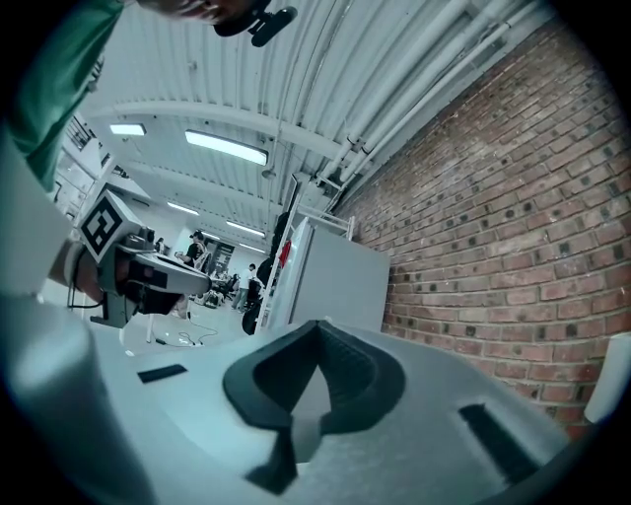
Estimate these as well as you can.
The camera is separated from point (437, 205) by 0.67 m.
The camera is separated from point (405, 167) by 1.00 m.
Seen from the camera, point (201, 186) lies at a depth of 2.73 m.
